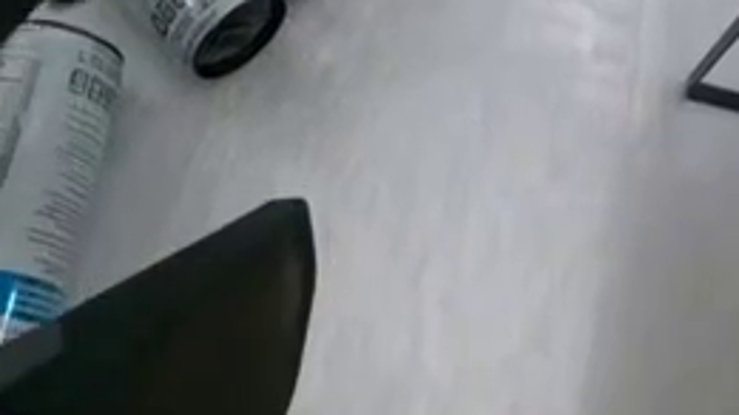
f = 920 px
For this image, determine the depth of the spot at pixel x=697, y=163. Give it in inches.
=> 18.2
Please compare the spot at pixel x=470, y=382 and the spot at pixel x=203, y=254 and say which is nearer to the camera.
=> spot at pixel x=203, y=254
How far away from the viewer does the spot at pixel x=365, y=197 sit? Give it in inches.
=> 18.0
I need to know: is the spot at pixel x=589, y=194 over 8 inches from the camera?
=> Yep
distance from the spot at pixel x=470, y=382 to the spot at pixel x=203, y=254? Give it in inches.
=> 13.9
